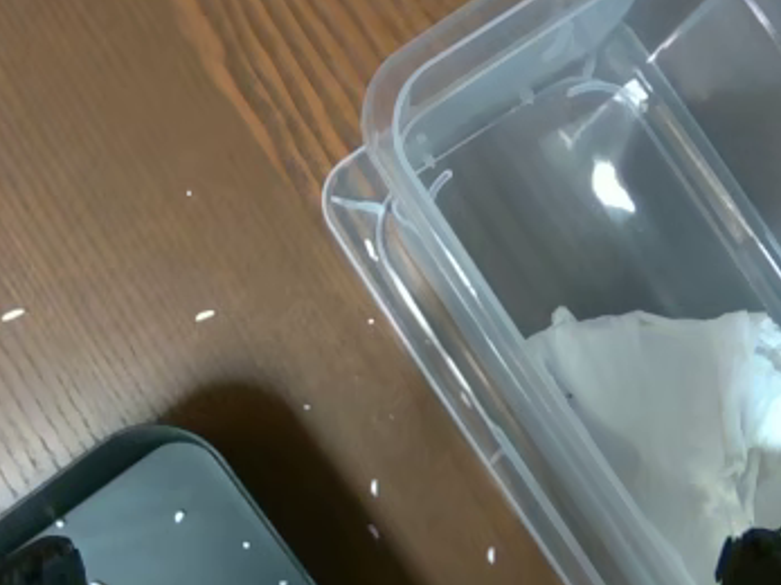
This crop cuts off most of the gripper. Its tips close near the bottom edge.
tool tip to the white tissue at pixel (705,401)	19.0 cm
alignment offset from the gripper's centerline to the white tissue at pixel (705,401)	10.7 cm to the right / 6.6 cm down
